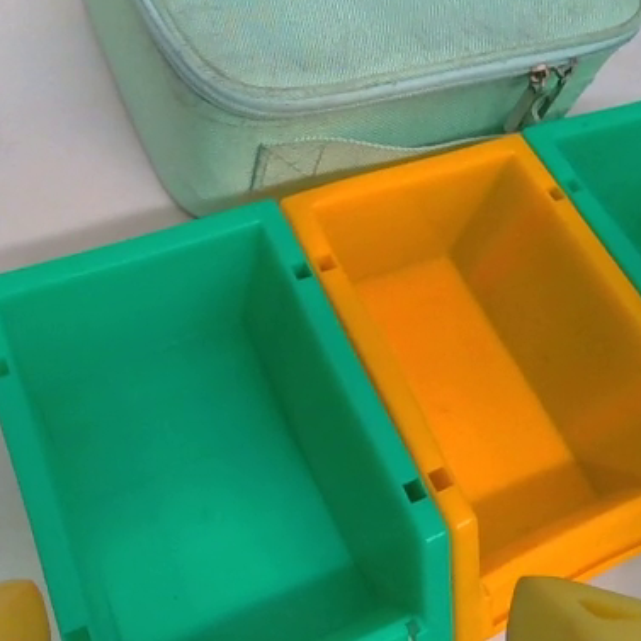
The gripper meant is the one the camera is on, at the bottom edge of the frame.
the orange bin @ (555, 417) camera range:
31.7 centimetres
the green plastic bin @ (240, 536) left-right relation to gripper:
left
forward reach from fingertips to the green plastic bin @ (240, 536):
15.0 centimetres
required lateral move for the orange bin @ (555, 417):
right
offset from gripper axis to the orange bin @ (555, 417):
13.4 centimetres right and 8.8 centimetres down
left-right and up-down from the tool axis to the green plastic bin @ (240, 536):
1.3 centimetres left and 11.3 centimetres down
